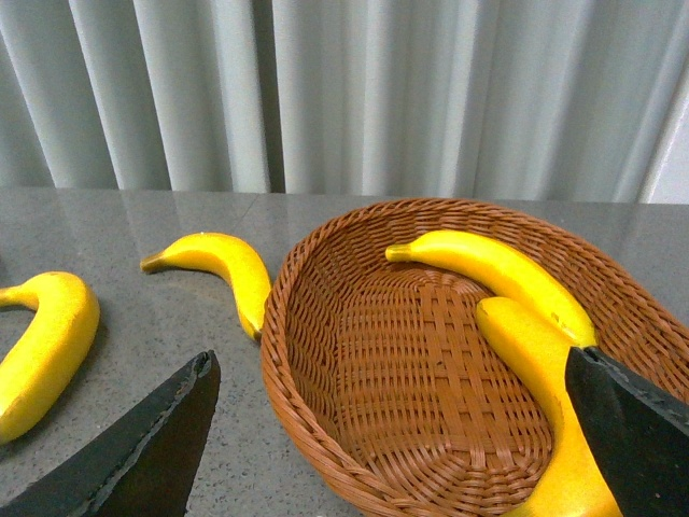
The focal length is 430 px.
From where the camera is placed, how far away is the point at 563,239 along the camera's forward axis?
1.179 ft

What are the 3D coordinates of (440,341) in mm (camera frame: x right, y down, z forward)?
(72, 59, 325)

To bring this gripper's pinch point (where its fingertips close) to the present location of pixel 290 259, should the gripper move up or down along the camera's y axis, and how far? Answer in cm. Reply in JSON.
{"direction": "up", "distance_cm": 2.6}

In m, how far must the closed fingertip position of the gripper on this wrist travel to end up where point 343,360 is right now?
0.21

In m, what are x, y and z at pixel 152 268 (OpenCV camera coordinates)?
(-0.193, 0.005, 0.425)

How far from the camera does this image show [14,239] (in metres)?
0.49

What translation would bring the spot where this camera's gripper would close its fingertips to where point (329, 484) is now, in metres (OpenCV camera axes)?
(-0.014, 0.069, 0.076)

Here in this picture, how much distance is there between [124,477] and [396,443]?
20.7 cm

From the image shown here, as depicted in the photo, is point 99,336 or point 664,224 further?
point 664,224

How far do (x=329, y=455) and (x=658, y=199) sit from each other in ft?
2.11

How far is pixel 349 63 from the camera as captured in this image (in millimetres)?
569

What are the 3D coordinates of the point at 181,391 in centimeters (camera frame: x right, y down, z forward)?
(-3.2, 2.5, 8.3)

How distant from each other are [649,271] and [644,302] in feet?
0.65

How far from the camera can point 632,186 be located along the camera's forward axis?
2.007ft

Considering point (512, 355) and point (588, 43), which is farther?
point (588, 43)

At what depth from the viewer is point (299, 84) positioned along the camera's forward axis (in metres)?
0.57

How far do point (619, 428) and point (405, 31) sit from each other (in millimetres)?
567

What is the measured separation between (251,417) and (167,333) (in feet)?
0.39

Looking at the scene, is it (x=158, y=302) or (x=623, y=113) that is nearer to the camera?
(x=158, y=302)

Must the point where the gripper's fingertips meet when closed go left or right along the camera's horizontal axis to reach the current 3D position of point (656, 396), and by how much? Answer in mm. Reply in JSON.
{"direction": "right", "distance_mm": 50}

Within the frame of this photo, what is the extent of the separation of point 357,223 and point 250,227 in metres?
0.18

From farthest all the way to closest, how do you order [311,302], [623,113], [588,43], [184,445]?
[623,113] > [588,43] > [311,302] > [184,445]

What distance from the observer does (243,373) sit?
31.1cm

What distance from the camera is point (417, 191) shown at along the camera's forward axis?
0.67m

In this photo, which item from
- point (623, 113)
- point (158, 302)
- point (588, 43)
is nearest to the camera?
point (158, 302)

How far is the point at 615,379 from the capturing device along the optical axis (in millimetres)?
85

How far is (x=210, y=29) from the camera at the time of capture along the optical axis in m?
0.56
